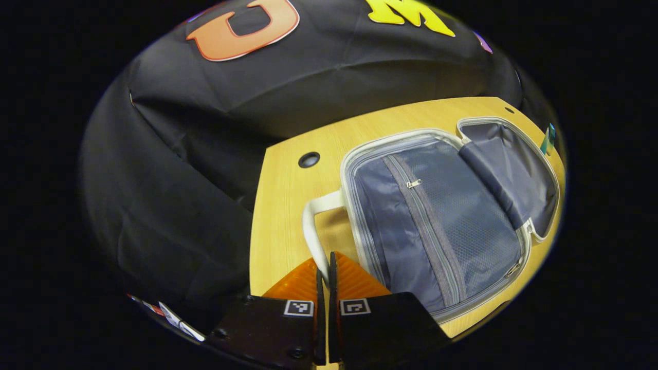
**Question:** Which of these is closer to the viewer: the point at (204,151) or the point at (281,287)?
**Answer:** the point at (281,287)

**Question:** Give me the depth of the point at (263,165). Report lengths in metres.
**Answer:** ~0.40 m

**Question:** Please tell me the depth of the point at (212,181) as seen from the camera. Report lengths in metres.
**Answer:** ~0.45 m

